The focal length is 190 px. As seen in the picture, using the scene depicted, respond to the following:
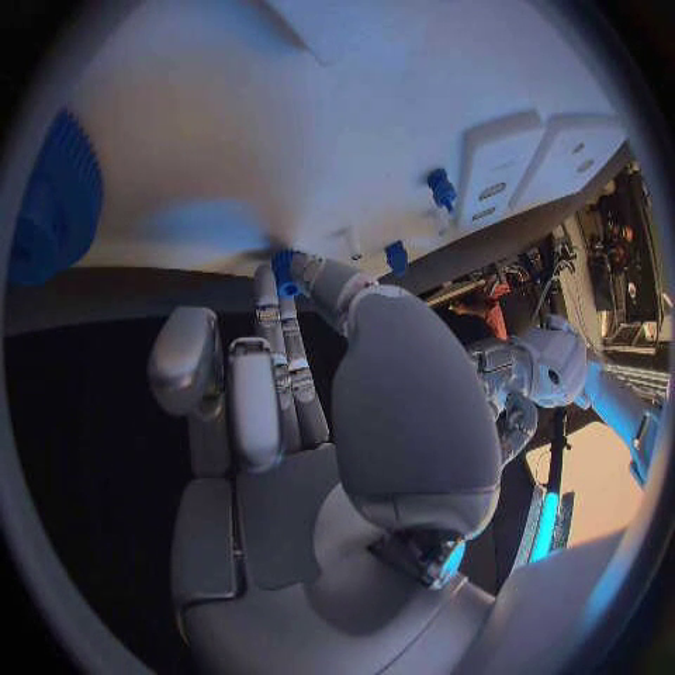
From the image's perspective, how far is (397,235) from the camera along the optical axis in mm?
161

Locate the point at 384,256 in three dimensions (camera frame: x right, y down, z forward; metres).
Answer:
(0.059, -0.073, 0.203)

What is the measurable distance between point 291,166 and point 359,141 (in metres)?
0.03

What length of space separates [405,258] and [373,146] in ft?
0.39

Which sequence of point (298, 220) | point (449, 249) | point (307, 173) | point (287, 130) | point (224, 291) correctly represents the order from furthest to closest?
point (449, 249) > point (224, 291) > point (298, 220) > point (307, 173) > point (287, 130)

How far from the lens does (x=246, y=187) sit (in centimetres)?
6.9

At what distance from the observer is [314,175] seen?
0.08m

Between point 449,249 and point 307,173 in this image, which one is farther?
point 449,249

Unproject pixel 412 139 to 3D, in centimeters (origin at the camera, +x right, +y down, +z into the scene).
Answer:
(3.8, -7.4, 6.6)

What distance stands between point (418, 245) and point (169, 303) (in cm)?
26.2

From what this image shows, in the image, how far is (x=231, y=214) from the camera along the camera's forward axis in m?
0.08

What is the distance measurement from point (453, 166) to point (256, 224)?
121 mm

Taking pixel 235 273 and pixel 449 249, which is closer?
pixel 235 273

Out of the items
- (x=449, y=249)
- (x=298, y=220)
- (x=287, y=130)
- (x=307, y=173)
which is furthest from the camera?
(x=449, y=249)

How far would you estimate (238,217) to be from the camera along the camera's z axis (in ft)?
0.27

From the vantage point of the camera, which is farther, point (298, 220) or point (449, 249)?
point (449, 249)

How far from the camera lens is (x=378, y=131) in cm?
6.0

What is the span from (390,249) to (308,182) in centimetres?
11.9

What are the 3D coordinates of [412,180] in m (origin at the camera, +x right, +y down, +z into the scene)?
(0.049, -0.076, 0.095)

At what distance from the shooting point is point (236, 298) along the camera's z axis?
0.19 metres

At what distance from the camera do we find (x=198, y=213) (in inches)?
2.70

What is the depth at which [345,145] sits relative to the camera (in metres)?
0.07

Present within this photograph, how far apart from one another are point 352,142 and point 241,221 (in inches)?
2.49
